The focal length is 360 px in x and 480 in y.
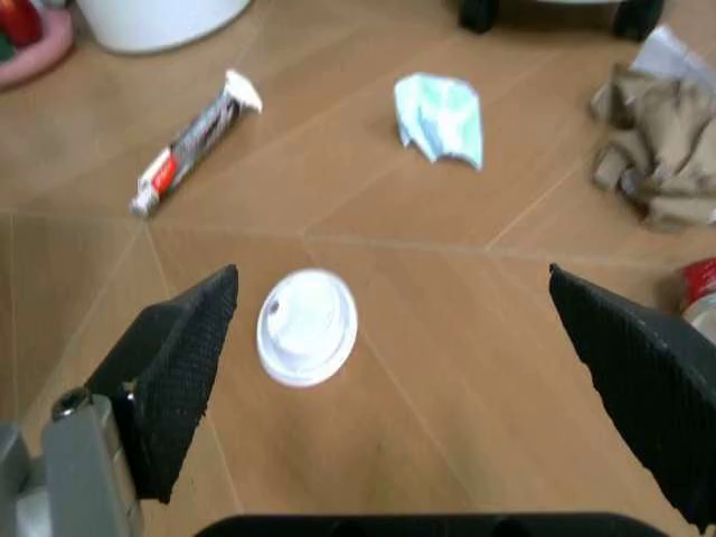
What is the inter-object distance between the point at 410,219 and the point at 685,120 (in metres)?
0.29

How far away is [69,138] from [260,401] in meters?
0.52

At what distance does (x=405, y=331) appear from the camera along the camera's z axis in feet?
1.10

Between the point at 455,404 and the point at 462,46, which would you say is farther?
the point at 462,46

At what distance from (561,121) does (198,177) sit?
48.4 centimetres

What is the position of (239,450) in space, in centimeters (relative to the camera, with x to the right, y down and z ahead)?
(-9.4, 11.1, 29.6)

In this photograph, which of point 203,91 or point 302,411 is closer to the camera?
point 302,411

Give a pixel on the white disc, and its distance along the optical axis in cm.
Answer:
(308, 323), 33.4 cm

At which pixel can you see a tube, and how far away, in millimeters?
(192, 144), 470 millimeters

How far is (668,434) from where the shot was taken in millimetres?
79

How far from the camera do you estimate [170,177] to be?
0.45 meters

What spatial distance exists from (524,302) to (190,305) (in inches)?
12.61

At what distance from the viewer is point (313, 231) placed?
413 millimetres

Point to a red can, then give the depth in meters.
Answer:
[702, 297], 0.281 meters

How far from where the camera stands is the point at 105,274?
1.351ft

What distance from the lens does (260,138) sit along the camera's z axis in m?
0.52

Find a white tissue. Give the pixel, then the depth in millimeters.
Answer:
(439,118), 442 millimeters

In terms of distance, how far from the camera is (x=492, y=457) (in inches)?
10.78

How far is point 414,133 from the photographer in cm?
45.1

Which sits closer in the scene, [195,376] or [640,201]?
[195,376]

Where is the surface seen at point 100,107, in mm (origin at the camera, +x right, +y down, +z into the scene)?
(-434, -209, 608)
